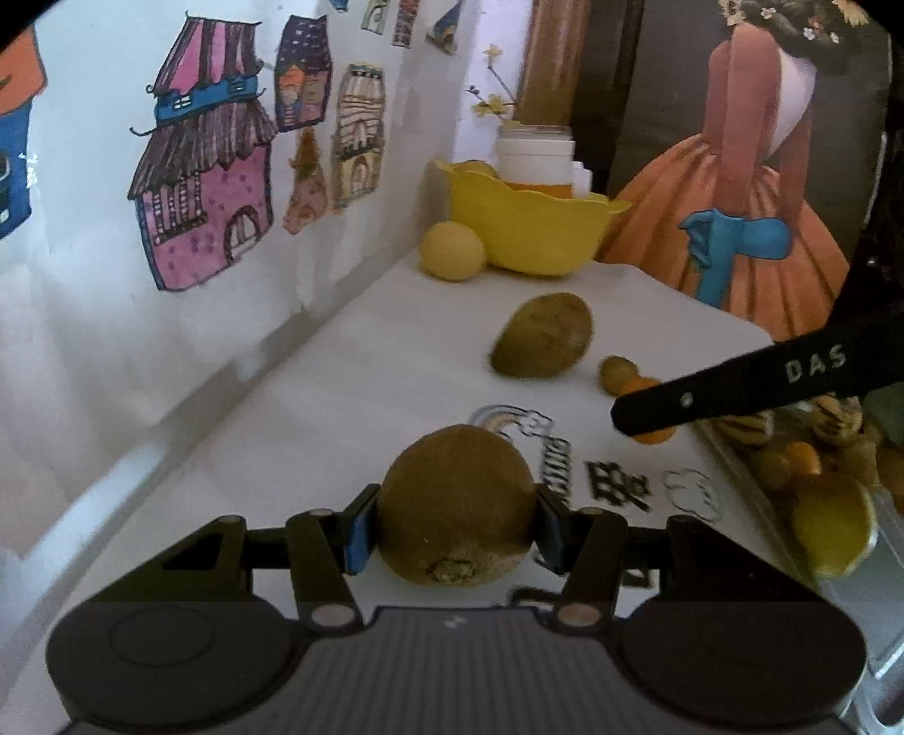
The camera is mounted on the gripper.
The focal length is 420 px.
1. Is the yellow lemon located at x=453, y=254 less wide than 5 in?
Yes
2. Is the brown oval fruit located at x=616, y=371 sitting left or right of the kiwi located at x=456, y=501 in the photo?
Right
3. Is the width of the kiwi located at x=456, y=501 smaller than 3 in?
Yes
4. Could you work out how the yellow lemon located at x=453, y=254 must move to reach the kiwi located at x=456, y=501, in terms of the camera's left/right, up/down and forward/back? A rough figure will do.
Right 0 in, down 6 in, back 10 in
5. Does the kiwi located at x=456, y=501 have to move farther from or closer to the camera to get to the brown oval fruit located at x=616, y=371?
Farther
